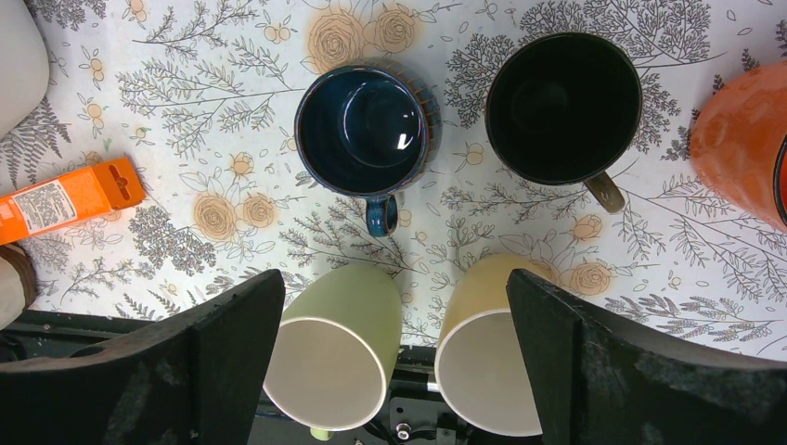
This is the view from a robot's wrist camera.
With the camera at the origin and axes x right, y down, z forward, what are the coordinates of the orange packet in m?

(-0.232, -0.029, 0.310)

